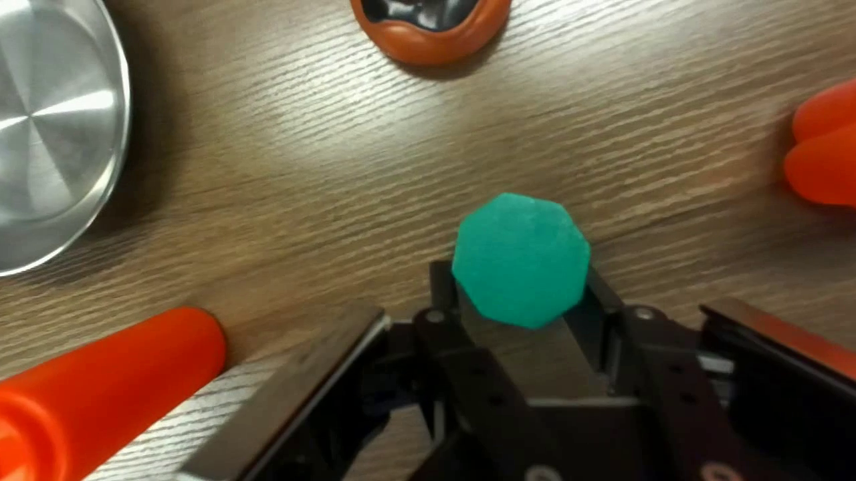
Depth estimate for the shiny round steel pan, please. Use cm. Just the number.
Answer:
21.2
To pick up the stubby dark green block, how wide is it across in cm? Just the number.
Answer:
3.9
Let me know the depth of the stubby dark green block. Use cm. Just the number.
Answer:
14.8
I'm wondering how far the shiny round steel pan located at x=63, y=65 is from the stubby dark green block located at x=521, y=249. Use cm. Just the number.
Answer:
21.2
